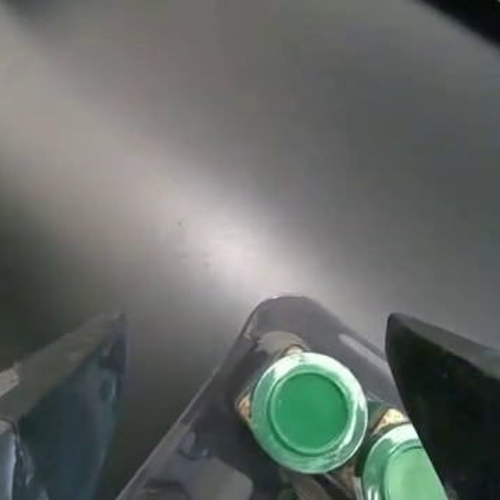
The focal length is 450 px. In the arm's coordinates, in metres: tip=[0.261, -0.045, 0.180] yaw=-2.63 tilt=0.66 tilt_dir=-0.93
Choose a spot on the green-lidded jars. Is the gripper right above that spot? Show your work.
Green-lidded jars: pixel (304, 407)
Going straight down, the gripper lands at: (262, 366)
Error right in the picture: about 0.016 m
Error up in the picture: about -0.021 m
Picture right, in the arm's axes = (cos(yaw), sin(yaw)) = (cos(-2.63), sin(-2.63)) = (-0.872, -0.490)
Picture up, in the arm's axes = (-sin(yaw), cos(yaw)) = (0.490, -0.872)
Move = error right * picture right + error up * picture up = 0.016 * (-0.872, -0.490) + (-0.021) * (0.490, -0.872) = (-0.024, 0.010) m
New position = tip + move = (0.261, -0.045) + (-0.024, 0.010) = (0.237, -0.035) m
Length of the move = sqrt((-0.024)^2 + 0.010^2) = 0.026 m
Lined up (within 0.02 m)? 0.026 >= 0.02, so no
